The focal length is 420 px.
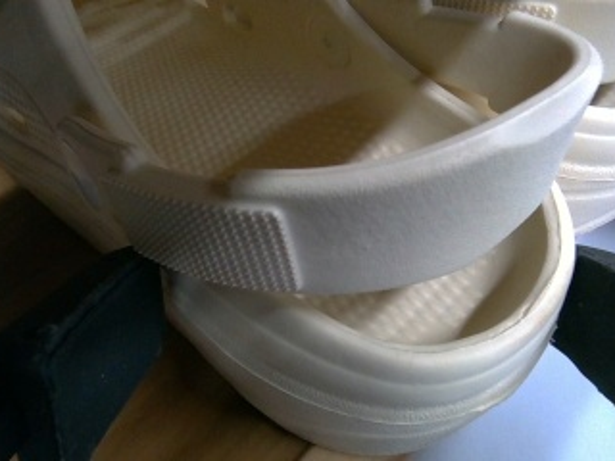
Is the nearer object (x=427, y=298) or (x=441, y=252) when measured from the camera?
(x=441, y=252)

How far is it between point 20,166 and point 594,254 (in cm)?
13.2

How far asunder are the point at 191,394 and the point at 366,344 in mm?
75

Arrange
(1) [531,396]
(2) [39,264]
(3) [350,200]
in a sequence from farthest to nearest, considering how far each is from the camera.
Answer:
(2) [39,264]
(1) [531,396]
(3) [350,200]

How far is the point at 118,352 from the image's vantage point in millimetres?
72

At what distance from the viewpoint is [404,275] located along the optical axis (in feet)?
0.218

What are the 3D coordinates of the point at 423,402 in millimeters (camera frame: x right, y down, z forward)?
(21, 31, 74)

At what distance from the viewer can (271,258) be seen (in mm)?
61

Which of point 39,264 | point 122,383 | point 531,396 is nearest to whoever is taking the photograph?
point 122,383

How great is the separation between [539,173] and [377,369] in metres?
0.042

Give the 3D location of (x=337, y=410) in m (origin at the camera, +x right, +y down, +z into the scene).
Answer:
(0.006, 0.034, 0.078)

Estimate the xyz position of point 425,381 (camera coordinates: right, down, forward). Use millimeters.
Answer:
(20, 26, 71)

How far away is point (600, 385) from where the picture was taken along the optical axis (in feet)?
0.249

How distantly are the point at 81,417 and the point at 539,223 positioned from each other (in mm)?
92

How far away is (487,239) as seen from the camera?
68 millimetres

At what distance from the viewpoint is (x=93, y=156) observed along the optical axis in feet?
0.233

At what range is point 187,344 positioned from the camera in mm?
121

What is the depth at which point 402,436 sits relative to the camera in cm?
8.2

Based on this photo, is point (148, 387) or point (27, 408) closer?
point (27, 408)

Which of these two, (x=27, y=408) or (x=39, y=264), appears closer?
(x=27, y=408)

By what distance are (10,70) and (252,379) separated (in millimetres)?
77

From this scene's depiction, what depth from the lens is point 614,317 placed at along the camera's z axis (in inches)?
2.86
